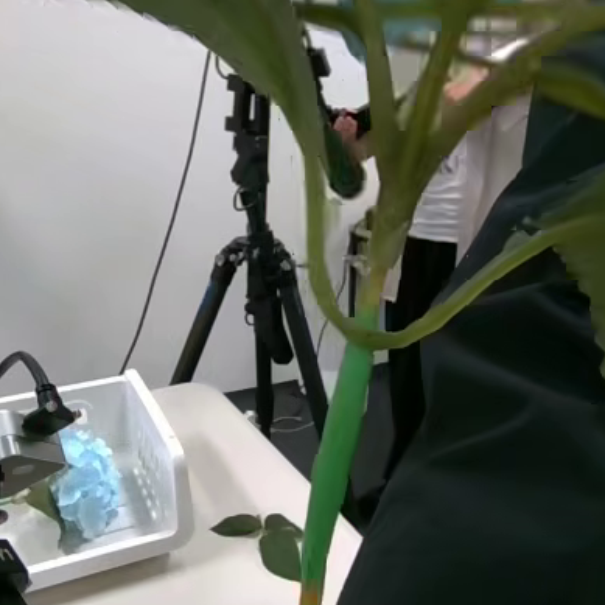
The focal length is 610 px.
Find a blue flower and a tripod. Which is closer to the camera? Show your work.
Blue flower: at (89, 492), depth ≈ 67.9 cm
Tripod: at (272, 291), depth ≈ 112.1 cm
Compare the depths: 67.9 < 112.1
Closer to the camera: blue flower
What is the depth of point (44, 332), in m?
1.958
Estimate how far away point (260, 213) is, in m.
1.053
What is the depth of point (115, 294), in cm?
202.9
